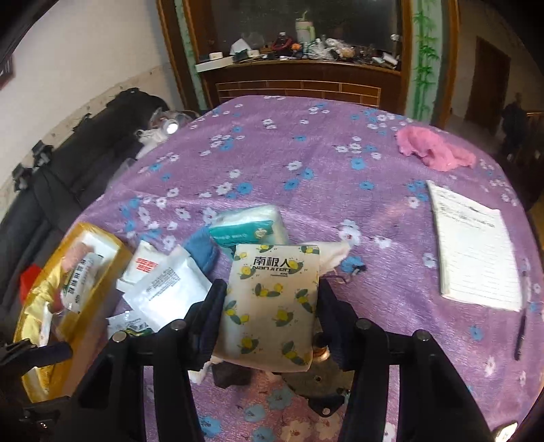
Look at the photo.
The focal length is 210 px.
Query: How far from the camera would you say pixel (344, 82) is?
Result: 800 millimetres
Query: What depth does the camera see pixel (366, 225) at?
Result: 223 millimetres
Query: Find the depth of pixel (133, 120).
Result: 945 millimetres
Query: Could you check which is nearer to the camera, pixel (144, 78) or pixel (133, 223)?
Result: pixel (133, 223)
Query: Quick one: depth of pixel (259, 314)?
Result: 98 millimetres
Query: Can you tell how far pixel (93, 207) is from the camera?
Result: 298 millimetres
